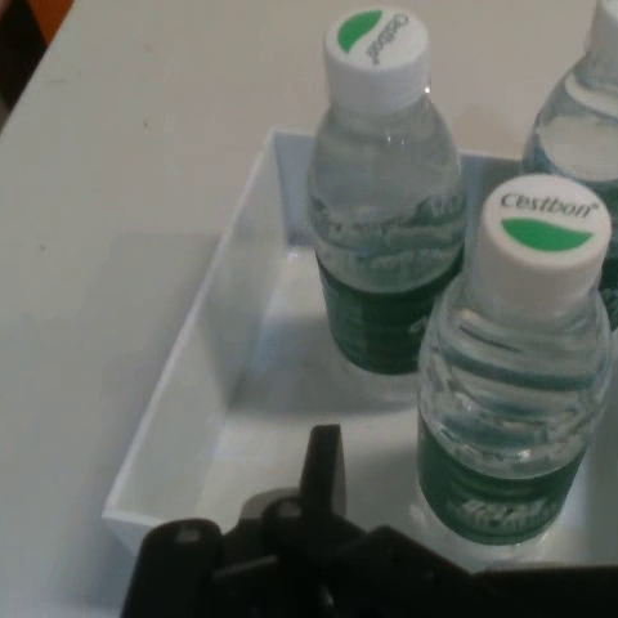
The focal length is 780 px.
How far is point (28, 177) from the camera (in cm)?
46.2
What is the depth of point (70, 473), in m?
0.356
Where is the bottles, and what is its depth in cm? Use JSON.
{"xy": [511, 388], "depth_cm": 21.6}
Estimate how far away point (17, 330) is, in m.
0.400
